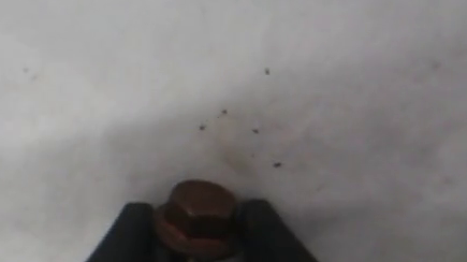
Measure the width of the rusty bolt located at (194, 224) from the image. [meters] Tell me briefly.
About 0.016 meters.
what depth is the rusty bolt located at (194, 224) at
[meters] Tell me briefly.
Maybe 0.106 meters.
